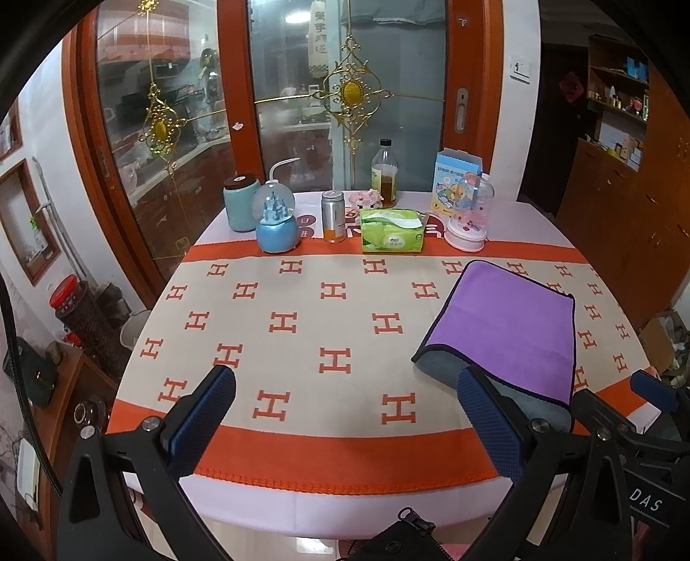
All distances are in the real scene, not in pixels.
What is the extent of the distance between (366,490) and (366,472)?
0.080 feet

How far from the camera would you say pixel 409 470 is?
265mm

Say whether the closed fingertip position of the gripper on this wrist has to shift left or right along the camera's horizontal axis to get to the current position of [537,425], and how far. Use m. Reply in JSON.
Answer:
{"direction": "right", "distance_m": 0.066}

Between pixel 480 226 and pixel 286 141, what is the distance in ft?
2.113

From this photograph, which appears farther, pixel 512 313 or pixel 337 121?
pixel 337 121

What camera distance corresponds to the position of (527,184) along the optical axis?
2.565m

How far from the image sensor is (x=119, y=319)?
1141 millimetres

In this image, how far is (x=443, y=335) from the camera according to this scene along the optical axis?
1.329 feet

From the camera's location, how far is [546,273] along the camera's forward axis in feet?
1.707

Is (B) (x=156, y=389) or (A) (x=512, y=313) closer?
(B) (x=156, y=389)

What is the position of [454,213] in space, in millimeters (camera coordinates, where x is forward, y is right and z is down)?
(564, 260, -184)

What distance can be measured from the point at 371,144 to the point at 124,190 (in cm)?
107.0

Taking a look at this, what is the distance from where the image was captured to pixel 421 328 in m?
0.424

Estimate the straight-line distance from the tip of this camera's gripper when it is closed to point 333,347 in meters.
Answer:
0.278

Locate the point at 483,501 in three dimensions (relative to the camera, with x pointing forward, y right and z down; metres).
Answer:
(0.219, 0.175, 0.260)

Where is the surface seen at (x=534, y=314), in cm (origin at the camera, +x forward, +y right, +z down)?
(42.5, 37.9, 4.3)

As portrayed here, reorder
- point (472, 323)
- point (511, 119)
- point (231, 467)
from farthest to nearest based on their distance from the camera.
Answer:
point (511, 119)
point (472, 323)
point (231, 467)

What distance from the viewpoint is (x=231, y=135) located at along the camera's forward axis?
688 mm

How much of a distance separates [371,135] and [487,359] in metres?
0.733

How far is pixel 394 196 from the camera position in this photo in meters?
0.719

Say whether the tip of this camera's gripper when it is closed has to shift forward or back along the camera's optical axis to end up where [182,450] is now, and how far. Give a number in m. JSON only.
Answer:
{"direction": "back", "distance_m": 0.068}

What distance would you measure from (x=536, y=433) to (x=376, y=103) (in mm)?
869

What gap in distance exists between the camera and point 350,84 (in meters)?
0.612

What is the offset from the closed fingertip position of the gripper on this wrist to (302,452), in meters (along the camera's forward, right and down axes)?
(0.156, -0.050, 0.166)

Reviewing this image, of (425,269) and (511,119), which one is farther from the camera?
(511,119)

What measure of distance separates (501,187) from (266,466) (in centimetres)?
106.3

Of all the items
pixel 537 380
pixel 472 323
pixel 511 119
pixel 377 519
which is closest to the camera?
pixel 377 519
